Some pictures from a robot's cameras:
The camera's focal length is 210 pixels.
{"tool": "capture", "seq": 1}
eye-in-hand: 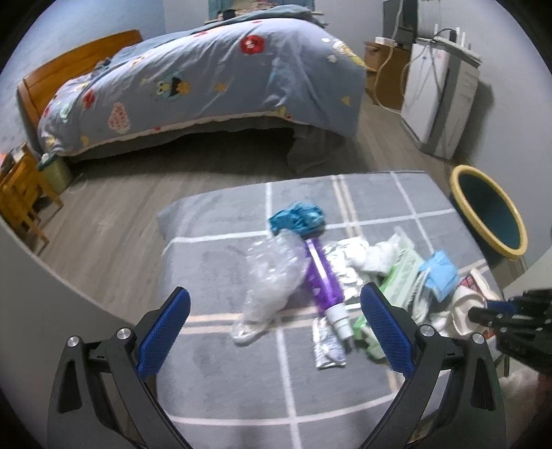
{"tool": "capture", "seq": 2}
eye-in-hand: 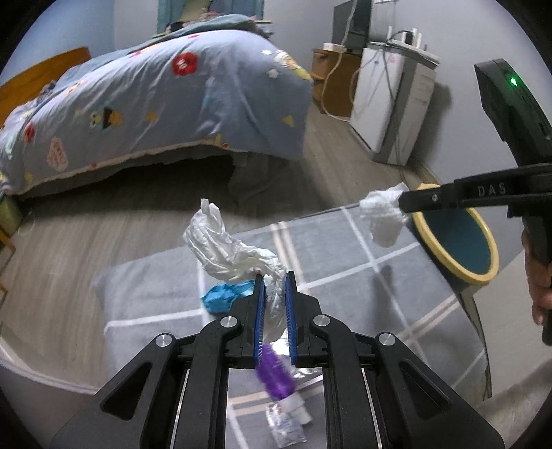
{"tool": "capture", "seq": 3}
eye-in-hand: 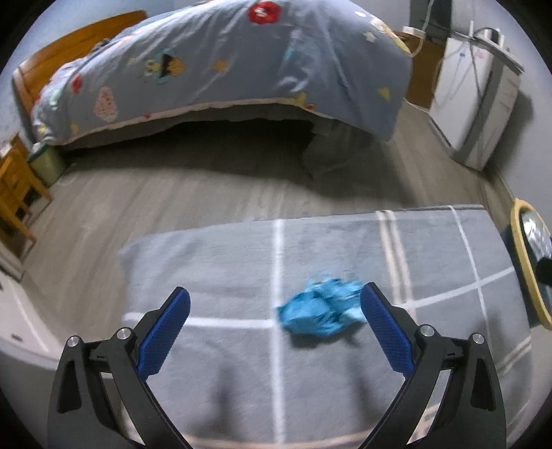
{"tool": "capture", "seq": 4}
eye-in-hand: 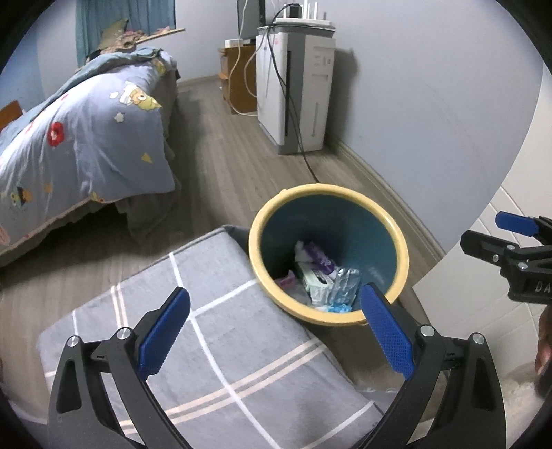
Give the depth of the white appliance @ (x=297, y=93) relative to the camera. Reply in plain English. Relative to the camera, the white appliance @ (x=297, y=93) sits at a depth of 73.1 cm.
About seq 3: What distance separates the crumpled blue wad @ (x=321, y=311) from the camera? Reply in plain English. Measured from the camera, the crumpled blue wad @ (x=321, y=311) is 14.8 cm away.
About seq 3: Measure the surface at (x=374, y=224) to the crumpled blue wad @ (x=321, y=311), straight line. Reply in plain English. As the crow flies, the surface at (x=374, y=224) to the crumpled blue wad @ (x=321, y=311) is 12.1 cm.
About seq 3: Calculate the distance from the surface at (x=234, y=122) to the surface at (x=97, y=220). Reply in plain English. The 3D distance between the surface at (x=234, y=122) and the surface at (x=97, y=220) comes to 65.4 cm.
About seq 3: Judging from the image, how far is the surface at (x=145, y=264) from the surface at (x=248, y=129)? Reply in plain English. A string stretched from the surface at (x=145, y=264) to the surface at (x=248, y=129) would measure 70.0 cm.
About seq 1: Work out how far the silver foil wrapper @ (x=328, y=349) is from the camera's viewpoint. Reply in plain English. In camera coordinates, the silver foil wrapper @ (x=328, y=349) has a depth of 19.4 cm.
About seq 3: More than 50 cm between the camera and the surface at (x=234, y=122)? Yes.
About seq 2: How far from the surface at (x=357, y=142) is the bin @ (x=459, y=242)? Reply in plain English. Going straight from the bin @ (x=459, y=242) to the surface at (x=357, y=142) covers 86.2 cm.
